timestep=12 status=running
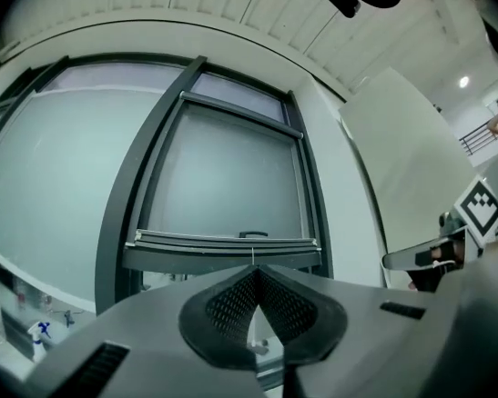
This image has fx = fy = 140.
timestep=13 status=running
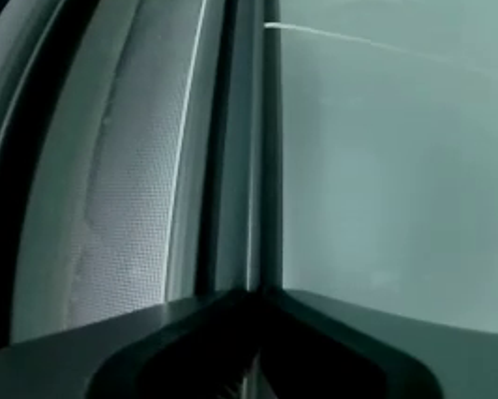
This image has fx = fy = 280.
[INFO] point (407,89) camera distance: 7.3 inches.
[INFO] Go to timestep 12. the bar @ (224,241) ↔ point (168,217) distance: 9.9 inches.
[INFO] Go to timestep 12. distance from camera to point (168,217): 20.2 inches.
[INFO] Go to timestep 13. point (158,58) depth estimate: 8.8 inches.
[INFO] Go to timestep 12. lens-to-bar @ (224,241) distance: 19.5 inches.
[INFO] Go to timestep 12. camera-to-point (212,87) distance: 37.1 inches.
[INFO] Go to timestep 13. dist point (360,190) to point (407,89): 3.6 inches.
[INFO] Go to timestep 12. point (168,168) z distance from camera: 22.7 inches.
